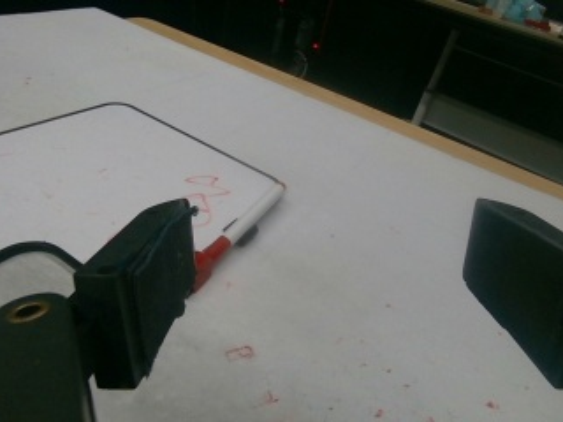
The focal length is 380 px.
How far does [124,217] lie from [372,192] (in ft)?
0.677

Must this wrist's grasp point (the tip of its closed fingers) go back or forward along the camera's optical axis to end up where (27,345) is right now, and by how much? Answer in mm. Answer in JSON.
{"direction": "back", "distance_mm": 56}

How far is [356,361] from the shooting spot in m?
0.208

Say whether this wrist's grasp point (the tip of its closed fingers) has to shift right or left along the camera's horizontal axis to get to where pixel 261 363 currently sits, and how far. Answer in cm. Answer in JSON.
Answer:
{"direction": "left", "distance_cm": 2.5}

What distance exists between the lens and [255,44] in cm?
172.9

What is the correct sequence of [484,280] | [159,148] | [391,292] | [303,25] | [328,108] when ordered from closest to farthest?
1. [484,280]
2. [391,292]
3. [159,148]
4. [328,108]
5. [303,25]

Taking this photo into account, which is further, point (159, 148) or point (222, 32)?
point (222, 32)

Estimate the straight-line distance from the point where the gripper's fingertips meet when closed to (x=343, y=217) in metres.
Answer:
0.200

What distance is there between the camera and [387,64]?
176.8 centimetres

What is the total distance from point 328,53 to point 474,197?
1.786 meters

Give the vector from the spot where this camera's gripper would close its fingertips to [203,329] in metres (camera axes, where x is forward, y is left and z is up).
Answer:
(0.096, 0.056, -0.058)

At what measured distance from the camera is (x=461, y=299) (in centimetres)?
25.8

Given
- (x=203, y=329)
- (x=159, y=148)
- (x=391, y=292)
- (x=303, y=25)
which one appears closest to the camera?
(x=203, y=329)

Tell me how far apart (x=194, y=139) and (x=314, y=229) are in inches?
5.80

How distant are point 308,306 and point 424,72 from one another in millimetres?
1687

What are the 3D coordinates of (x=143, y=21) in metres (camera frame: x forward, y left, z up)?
(0.667, 0.236, 0.326)

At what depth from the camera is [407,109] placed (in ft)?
5.819

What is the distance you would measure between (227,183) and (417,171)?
20.2 centimetres

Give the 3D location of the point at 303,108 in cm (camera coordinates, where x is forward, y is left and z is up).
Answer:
(46.5, -2.8, 12.5)

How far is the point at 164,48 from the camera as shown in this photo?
53.7 centimetres

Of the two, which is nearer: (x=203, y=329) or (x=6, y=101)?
(x=203, y=329)

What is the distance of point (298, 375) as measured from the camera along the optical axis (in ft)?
0.643

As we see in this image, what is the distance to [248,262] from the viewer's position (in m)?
0.251

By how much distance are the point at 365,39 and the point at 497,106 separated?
0.691 metres

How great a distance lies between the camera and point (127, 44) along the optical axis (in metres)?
0.521

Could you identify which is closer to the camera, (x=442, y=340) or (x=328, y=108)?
(x=442, y=340)

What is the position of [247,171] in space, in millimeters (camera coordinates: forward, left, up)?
(331, 29, 34)
